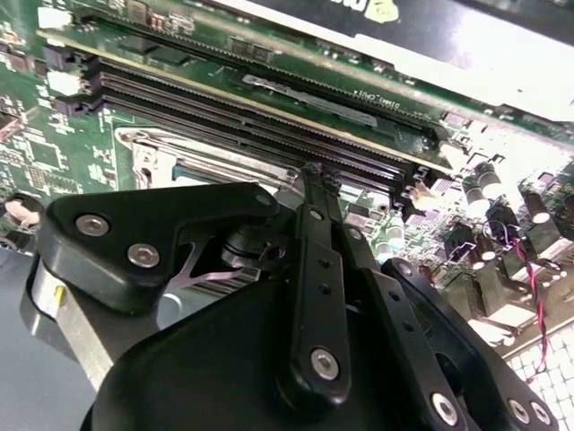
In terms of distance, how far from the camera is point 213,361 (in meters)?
0.062

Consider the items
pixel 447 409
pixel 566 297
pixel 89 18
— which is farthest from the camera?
pixel 566 297

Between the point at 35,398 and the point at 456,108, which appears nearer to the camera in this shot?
the point at 456,108

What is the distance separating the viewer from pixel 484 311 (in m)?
0.175

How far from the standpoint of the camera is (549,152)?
0.137 meters

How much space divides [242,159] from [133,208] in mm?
84

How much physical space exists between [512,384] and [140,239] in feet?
0.301

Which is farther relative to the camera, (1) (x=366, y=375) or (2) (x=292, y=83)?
(2) (x=292, y=83)

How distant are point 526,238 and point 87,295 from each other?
0.179m

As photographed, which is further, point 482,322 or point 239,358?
point 482,322

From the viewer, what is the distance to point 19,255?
0.237 m

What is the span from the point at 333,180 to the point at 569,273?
0.111 metres

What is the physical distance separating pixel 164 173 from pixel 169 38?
61 mm

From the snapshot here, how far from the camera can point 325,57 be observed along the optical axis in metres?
0.125

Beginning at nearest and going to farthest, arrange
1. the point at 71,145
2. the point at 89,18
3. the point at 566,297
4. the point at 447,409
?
the point at 447,409, the point at 89,18, the point at 566,297, the point at 71,145

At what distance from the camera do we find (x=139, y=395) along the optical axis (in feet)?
0.169

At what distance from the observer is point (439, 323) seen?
100 mm

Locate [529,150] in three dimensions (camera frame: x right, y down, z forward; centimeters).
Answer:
(9.6, -2.5, 13.8)

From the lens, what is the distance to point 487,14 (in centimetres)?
5.2

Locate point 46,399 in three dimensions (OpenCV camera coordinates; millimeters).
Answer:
(-129, 100, 189)

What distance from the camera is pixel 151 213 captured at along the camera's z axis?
84 millimetres

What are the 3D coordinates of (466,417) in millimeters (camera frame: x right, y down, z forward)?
(35, 39, 67)
